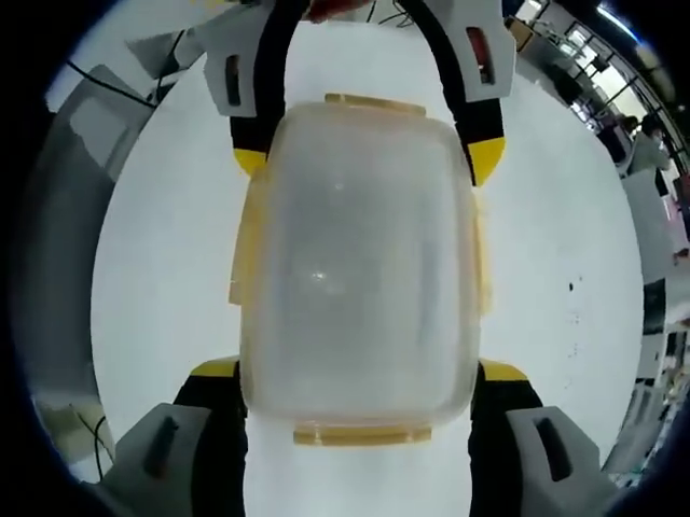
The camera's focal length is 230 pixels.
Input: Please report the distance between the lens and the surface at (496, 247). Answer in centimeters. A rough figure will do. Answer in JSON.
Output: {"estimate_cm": 18}
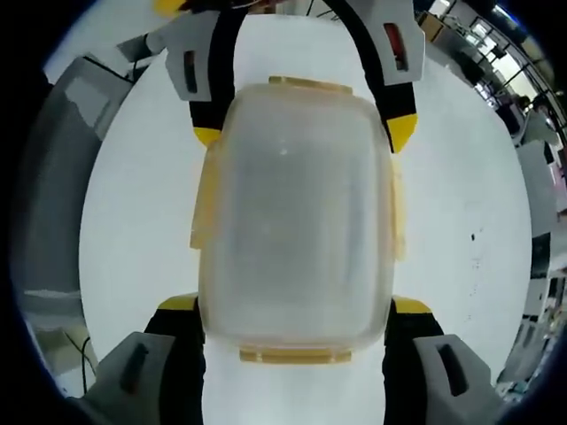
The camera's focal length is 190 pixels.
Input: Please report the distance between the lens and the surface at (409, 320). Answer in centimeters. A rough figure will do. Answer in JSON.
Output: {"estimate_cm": 7}
